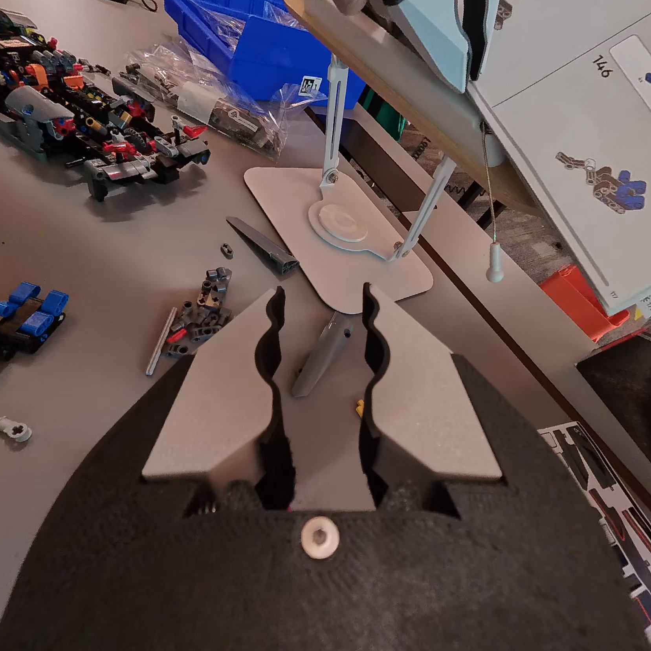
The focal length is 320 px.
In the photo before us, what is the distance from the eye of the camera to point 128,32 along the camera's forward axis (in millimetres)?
459

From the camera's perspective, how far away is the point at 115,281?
236 millimetres

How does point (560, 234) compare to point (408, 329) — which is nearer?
point (408, 329)

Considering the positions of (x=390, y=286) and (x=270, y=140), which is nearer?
(x=390, y=286)

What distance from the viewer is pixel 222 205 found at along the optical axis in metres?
0.33

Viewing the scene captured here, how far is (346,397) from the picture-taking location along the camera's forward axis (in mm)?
255

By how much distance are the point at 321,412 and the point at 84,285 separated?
7.69 inches

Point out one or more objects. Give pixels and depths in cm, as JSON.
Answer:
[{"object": "label", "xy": [310, 86], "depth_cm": 51.9}, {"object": "blue bin", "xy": [273, 52], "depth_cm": 43.6}]

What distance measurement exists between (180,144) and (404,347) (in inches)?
12.79

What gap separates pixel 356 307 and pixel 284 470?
0.16 meters

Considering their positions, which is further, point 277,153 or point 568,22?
point 277,153

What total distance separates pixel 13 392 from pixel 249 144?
1.191 feet

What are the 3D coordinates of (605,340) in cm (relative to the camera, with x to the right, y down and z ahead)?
(186.3, 9.3, 212.1)

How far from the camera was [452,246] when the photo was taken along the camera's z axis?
0.46 meters

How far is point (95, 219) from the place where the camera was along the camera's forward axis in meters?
0.26

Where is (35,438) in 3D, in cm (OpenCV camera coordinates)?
(-15.5, 6.0, 17.0)

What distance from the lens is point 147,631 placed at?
0.04 m

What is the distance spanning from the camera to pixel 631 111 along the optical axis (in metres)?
0.17
